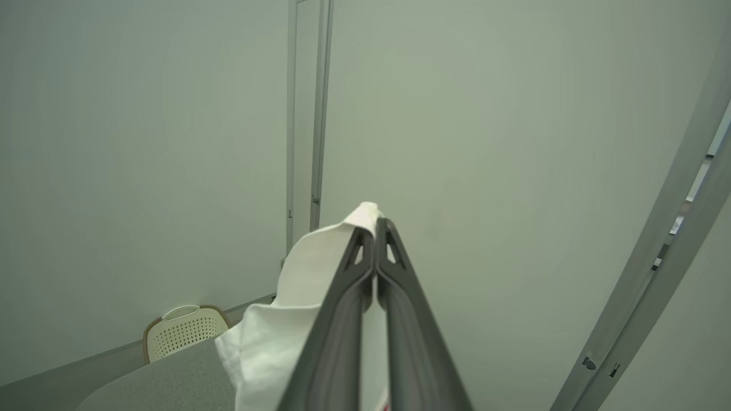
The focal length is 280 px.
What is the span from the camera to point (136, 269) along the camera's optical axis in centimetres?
83.4

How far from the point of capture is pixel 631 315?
44.9 cm

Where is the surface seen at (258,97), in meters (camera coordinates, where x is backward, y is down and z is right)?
(-0.886, -0.339, -0.331)

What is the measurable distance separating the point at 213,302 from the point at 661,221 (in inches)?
48.87

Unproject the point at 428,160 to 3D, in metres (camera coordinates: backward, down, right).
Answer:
(-0.678, -0.107, 0.156)

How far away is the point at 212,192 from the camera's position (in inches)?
35.63

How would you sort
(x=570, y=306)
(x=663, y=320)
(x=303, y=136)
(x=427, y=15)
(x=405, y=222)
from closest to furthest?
(x=663, y=320) → (x=570, y=306) → (x=427, y=15) → (x=405, y=222) → (x=303, y=136)

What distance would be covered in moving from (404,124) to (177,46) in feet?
2.004

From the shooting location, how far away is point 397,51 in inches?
27.22

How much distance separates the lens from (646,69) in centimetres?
38.7

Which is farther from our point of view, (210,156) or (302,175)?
(302,175)

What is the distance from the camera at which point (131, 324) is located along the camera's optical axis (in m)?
0.880

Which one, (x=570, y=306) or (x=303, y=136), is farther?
(x=303, y=136)

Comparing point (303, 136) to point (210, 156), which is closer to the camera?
point (210, 156)

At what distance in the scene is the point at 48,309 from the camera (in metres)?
0.719

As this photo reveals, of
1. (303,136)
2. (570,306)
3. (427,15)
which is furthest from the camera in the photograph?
(303,136)

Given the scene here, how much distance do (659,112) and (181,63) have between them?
3.253ft

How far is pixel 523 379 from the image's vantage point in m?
0.588

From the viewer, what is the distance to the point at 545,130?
49.7cm

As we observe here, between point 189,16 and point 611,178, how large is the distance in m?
0.979

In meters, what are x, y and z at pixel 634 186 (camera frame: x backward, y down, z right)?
(-0.421, -0.027, 0.418)

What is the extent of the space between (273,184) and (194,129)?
31.6cm

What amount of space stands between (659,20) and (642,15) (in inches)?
0.93
